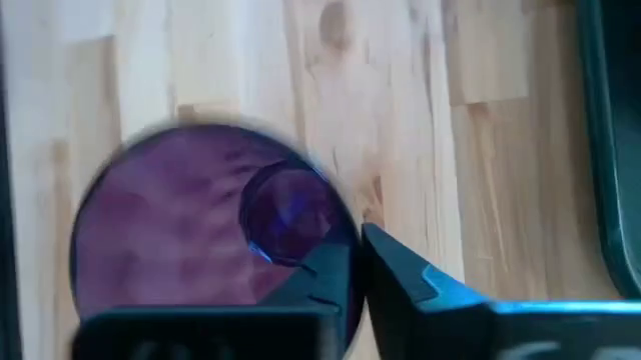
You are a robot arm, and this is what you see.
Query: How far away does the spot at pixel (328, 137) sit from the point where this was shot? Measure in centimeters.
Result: 20.3 centimeters from the camera.
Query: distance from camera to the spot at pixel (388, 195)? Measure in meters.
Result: Looks like 0.197 meters.
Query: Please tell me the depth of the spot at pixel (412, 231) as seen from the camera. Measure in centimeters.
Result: That's 19.5 centimeters.
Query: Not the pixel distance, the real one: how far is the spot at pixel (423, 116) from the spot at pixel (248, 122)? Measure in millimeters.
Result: approx 109 millimeters
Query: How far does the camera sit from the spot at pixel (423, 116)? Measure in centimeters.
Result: 19.4 centimeters from the camera.
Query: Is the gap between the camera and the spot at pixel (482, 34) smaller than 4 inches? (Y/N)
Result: N
